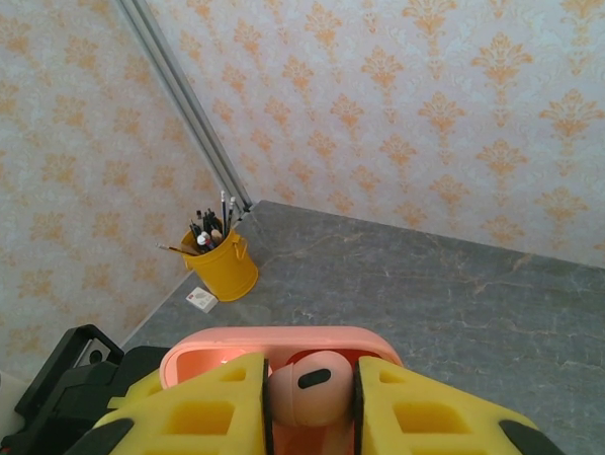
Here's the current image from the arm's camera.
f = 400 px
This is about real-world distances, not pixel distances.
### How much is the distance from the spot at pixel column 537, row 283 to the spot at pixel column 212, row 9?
61.3 centimetres

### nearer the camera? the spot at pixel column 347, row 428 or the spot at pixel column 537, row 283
the spot at pixel column 347, row 428

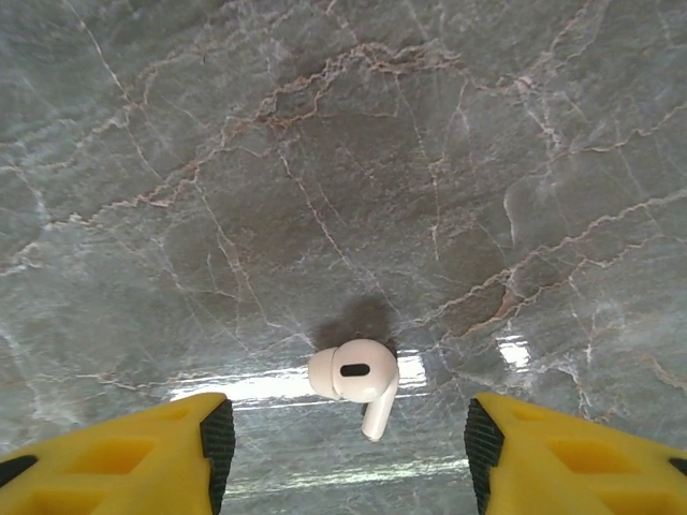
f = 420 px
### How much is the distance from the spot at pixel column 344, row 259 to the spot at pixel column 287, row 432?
5.7 centimetres

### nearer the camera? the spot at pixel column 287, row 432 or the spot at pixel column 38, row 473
the spot at pixel column 38, row 473

